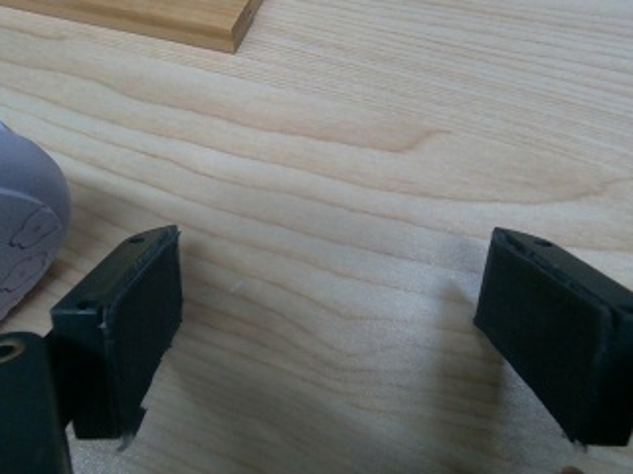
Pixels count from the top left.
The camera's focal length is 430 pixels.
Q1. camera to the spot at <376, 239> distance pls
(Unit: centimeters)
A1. around 11.6 cm

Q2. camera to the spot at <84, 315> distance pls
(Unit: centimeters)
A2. around 5.9 cm

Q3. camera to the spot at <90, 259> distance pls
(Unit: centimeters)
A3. around 10.8 cm

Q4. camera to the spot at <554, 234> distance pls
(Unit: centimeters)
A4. around 11.9 cm

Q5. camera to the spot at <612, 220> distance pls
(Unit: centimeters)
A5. around 12.2 cm

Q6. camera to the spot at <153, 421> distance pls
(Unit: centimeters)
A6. around 9.1 cm

